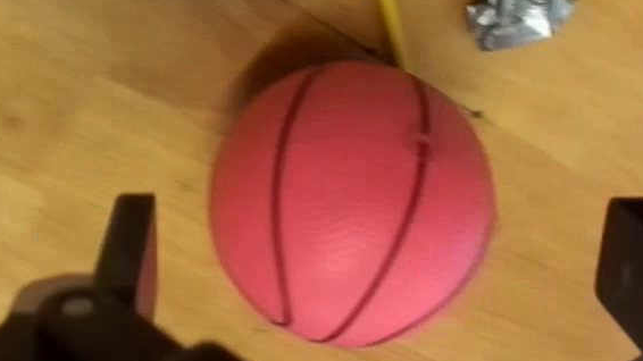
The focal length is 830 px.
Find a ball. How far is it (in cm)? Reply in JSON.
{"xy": [353, 181], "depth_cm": 29.9}
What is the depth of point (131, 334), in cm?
10.9
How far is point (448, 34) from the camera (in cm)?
37.8
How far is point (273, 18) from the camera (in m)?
0.367
